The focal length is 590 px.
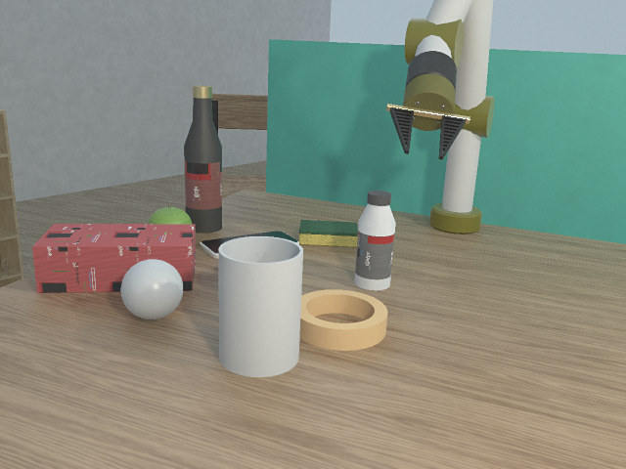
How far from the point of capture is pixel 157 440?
0.464 metres

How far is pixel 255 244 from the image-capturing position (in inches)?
23.52

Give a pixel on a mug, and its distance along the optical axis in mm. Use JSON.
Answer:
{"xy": [259, 305], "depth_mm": 536}

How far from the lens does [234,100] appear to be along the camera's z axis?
110.20 inches

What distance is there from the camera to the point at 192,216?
0.964m

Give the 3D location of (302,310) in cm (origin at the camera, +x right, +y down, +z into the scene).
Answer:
(-1.1, 8.2, 64.7)

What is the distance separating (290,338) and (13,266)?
2.192 metres

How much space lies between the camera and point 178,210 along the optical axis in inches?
34.56

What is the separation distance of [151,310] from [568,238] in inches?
28.93

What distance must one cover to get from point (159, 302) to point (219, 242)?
276mm

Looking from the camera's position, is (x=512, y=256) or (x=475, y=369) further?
(x=512, y=256)

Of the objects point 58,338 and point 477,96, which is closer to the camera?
point 58,338

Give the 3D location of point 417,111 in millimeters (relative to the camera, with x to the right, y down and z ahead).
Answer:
(138, -163, 789)

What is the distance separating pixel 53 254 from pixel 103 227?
0.089 metres

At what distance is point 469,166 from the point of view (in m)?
1.007

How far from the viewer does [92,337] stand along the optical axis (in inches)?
24.30

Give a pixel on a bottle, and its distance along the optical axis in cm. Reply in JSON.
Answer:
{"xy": [375, 242], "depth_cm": 75.1}

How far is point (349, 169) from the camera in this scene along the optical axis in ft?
4.277

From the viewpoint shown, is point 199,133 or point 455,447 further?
point 199,133

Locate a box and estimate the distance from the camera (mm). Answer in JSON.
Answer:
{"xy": [109, 254], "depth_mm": 713}
